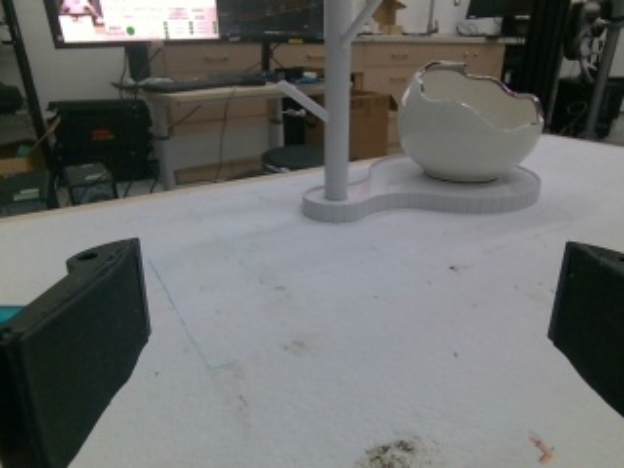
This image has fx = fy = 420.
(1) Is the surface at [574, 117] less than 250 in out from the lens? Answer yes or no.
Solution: yes
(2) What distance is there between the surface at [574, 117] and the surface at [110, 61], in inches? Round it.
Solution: 143 in
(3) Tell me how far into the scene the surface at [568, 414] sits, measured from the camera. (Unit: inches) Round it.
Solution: 7 in
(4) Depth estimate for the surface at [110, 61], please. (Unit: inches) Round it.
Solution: 111 in
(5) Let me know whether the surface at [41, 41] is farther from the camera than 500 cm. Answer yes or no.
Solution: no
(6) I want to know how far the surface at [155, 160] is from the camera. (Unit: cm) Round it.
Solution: 268 cm
